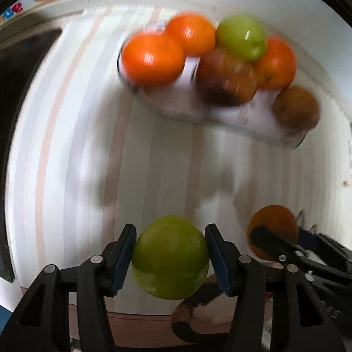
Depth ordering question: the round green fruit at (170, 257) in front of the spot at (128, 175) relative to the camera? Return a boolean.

true

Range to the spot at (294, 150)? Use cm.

Depth: 22.2 cm.

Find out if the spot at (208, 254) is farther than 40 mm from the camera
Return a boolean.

true

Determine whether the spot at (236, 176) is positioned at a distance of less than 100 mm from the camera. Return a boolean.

false

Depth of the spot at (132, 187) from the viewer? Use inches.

6.5 in from the camera.

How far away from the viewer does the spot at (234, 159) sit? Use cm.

Looks like 19.2 cm.

